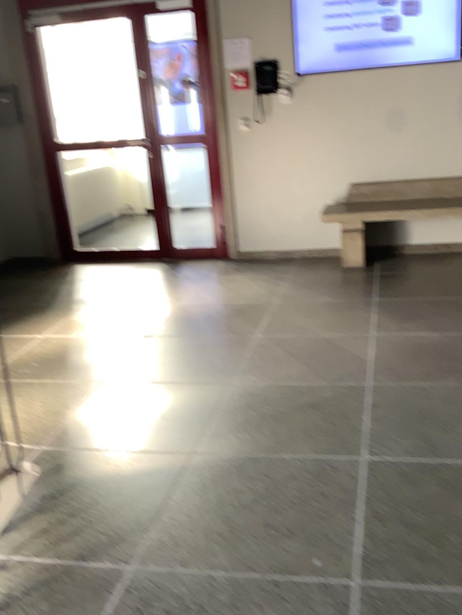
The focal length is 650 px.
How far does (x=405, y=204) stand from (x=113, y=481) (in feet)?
11.1

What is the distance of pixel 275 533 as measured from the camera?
2.10m

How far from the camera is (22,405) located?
322 centimetres

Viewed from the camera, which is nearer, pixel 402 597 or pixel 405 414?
pixel 402 597

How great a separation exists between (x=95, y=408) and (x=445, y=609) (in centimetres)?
190

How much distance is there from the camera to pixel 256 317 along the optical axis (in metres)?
4.20

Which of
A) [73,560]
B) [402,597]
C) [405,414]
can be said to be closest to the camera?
[402,597]

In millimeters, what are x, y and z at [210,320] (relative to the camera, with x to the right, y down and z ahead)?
(-130, 86, 4215)

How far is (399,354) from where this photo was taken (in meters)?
3.39

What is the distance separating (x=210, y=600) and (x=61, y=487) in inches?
35.0

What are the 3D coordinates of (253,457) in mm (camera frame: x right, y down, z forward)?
(90, 601, 2574)

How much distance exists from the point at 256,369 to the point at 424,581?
1.71 metres

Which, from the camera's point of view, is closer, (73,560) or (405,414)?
(73,560)

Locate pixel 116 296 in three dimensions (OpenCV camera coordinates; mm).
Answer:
(-867, -85, 4927)

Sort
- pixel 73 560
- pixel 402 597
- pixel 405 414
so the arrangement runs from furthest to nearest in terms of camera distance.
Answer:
pixel 405 414 > pixel 73 560 > pixel 402 597

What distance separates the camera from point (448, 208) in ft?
16.1

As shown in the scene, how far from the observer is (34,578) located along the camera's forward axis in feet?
6.54

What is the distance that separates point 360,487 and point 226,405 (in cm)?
91

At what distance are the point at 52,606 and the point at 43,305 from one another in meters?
3.23

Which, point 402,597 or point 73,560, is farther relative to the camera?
point 73,560

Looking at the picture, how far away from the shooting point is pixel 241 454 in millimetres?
2606

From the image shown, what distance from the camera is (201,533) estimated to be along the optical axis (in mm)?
2135

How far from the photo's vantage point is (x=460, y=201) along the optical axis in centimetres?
487
